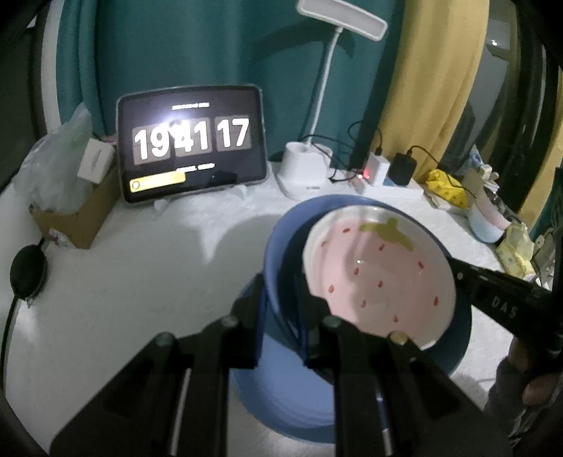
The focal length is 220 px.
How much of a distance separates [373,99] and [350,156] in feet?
0.488

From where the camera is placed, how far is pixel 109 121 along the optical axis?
1.001 feet

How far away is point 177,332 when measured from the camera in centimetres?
17.4

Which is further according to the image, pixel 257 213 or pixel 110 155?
pixel 257 213

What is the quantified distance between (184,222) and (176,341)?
0.240 metres

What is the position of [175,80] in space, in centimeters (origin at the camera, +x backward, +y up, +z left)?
(-28.8, 26.3, 18.7)

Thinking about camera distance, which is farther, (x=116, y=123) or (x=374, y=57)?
(x=374, y=57)

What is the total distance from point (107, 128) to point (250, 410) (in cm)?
53.1

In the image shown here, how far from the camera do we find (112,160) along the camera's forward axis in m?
0.237

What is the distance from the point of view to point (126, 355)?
13.9cm

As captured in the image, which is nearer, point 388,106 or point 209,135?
point 209,135

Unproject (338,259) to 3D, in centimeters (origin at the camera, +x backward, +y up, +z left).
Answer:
(-17.1, -2.7, -4.8)

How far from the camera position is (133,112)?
236 millimetres

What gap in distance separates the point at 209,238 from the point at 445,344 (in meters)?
0.271

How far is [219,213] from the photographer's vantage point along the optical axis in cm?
30.7

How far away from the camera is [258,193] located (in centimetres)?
35.7

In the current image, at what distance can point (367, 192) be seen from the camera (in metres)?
0.404
